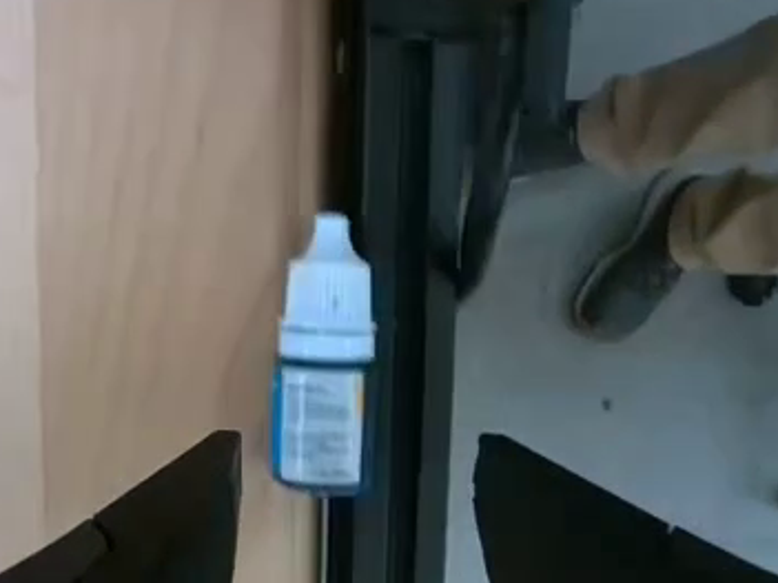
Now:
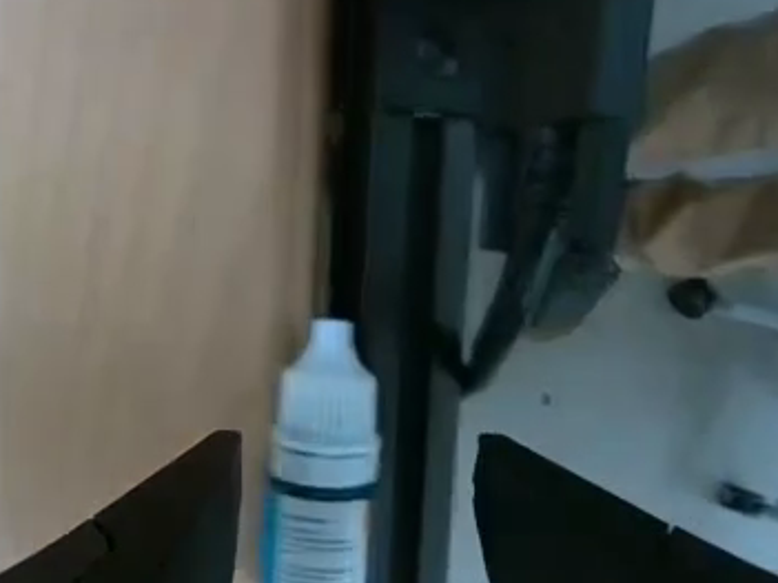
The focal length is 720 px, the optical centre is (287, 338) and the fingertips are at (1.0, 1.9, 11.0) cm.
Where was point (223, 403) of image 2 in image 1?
[234, 321]
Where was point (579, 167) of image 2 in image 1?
[530, 49]
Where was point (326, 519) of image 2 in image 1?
[328, 390]
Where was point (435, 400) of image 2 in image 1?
[430, 310]
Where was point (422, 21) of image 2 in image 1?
out of view
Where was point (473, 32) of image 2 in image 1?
out of view
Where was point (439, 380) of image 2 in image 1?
[434, 287]
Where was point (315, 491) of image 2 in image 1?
[317, 364]
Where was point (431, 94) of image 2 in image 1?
[416, 16]
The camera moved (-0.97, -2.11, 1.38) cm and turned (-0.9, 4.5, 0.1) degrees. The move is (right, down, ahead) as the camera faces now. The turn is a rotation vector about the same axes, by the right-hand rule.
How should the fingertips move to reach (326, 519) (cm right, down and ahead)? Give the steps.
In image 1: (328, 390)
Lens distortion: small
With the camera's turn undone = (328, 390) rotated by (0.9, -4.5, -0.1) degrees = (271, 379)
Disparity in y = 379 − 519 = -140 px
Pixels from centre = 379 − 338 = 41 px
Depth = (focal length × move down − pixels from centre × move ahead) ÷ disparity = (720 × (-2.11) − 41 × 1.38) ÷ (-140) = (-1519.2 − 56.58) ÷ (-140) = -1575.78 ÷ (-140) = 11.3 cm
Right of the camera = (x − centre x) × depth ÷ focal length = (326 − 287) × 11.3 ÷ 720 = 0.6 cm
Down from the camera = (y − centre y) × depth ÷ focal length = (519 − 338) × 11.3 ÷ 720 = 2.8 cm
Offset = (right, down, depth) − fingertips = (0.6, 2.8, 11.3) − (1.0, 1.9, 11.0) = (-0.4, 0.9, 0.3) cm
If I closed now, would that point be between the fingertips? maybe
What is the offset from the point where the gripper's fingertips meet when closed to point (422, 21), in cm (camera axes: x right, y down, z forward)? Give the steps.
In image 1: out of view, so can't triangulate
Depth ≈ 11.3 cm
Right of the camera = (x − centre x) × depth ÷ focal length = (422 − 287) × 11.3 ÷ 720 = 2.1 cm
Down from the camera = (y − centre y) × depth ÷ focal length = (21 − 338) × 11.3 ÷ 720 = -5.0 cm
Offset = (right, down, depth) − fingertips = (2.1, -5.0, 11.3) − (1.0, 1.9, 11.0) = (1.1, -6.9, 0.3) cm
If I closed now, would that point be between the fingertips? no
